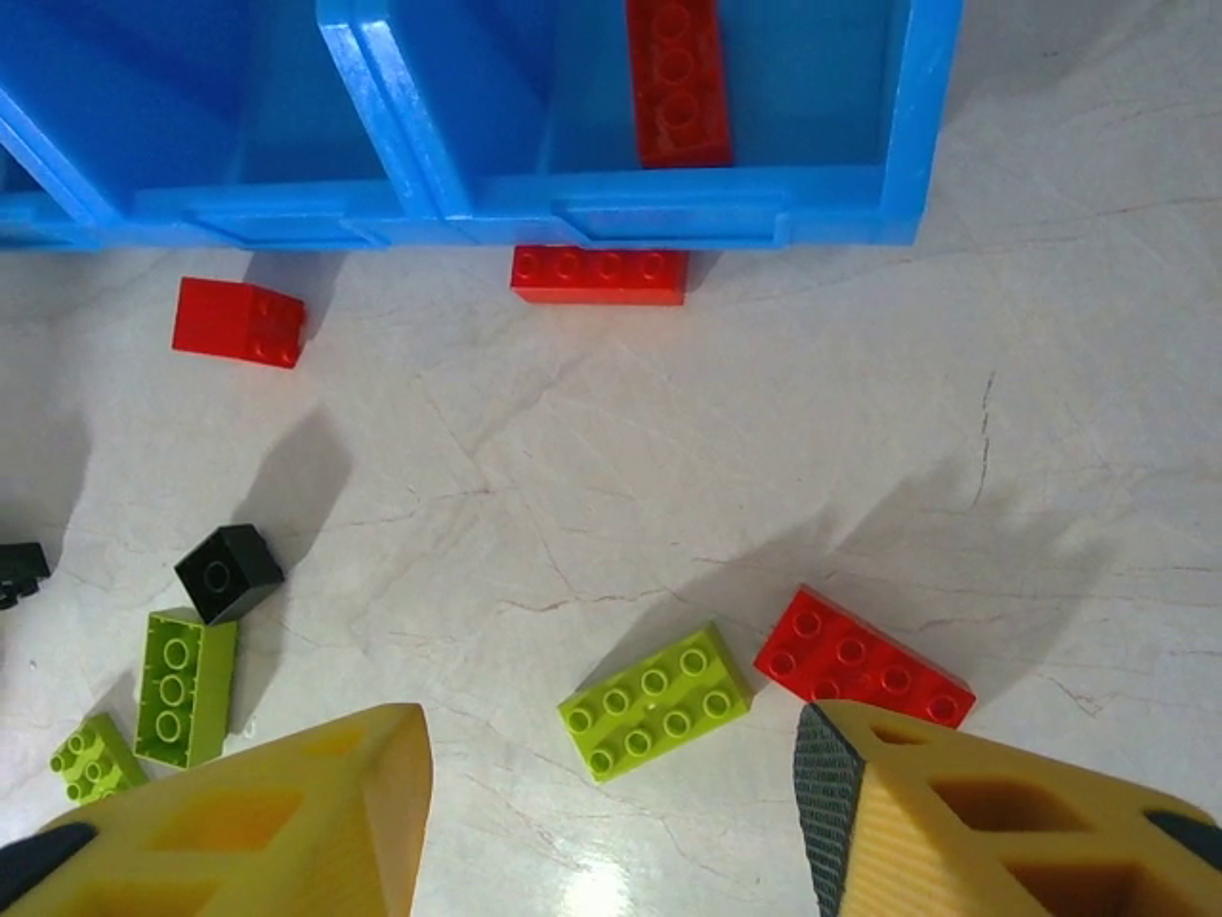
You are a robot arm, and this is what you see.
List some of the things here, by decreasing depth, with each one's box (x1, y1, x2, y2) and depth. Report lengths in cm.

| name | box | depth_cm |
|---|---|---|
| green toy brick | [50, 713, 147, 804] | 34.7 |
| green toy brick | [136, 611, 237, 768] | 32.4 |
| black toy brick | [176, 525, 284, 625] | 31.4 |
| red toy brick | [172, 277, 306, 369] | 30.6 |
| blue plastic bin | [0, 0, 458, 248] | 29.8 |
| red toy brick | [510, 246, 689, 306] | 27.9 |
| blue plastic bin | [319, 0, 960, 248] | 27.2 |
| red toy brick | [628, 0, 733, 168] | 26.4 |
| green toy brick | [559, 625, 750, 783] | 26.2 |
| red toy brick | [754, 586, 976, 728] | 24.9 |

